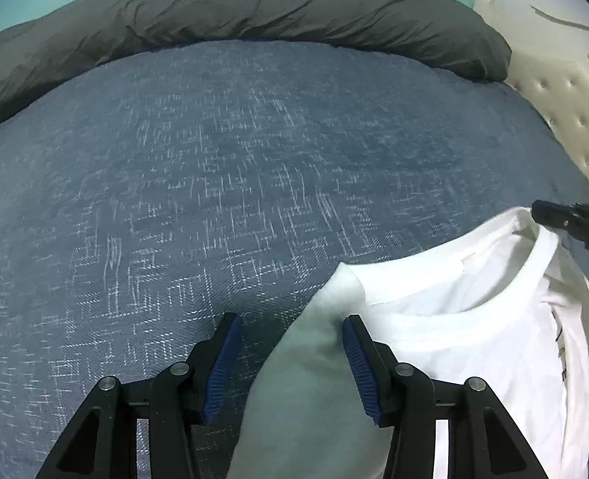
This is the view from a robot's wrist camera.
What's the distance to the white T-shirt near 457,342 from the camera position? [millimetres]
115 mm

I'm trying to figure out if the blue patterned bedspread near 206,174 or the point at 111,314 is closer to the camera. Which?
The point at 111,314

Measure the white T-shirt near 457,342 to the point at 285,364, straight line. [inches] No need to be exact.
4 in

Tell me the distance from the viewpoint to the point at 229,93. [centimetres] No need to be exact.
24 cm

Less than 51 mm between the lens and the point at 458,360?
No

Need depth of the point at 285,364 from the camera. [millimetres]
105 mm

